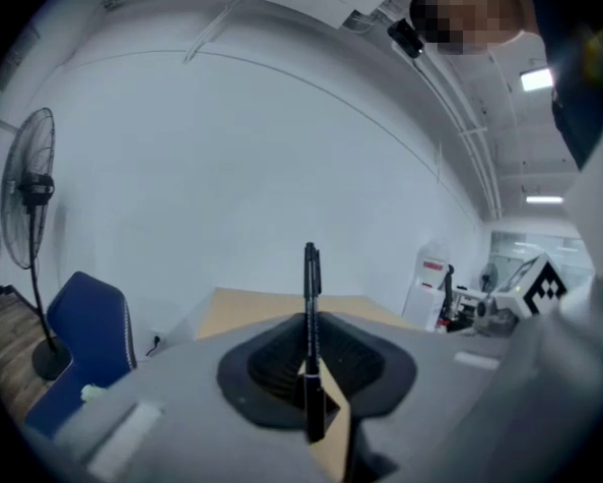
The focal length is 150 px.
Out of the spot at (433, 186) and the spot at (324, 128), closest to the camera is the spot at (324, 128).
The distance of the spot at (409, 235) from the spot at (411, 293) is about 0.59 m.
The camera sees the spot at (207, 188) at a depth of 0.66 m.
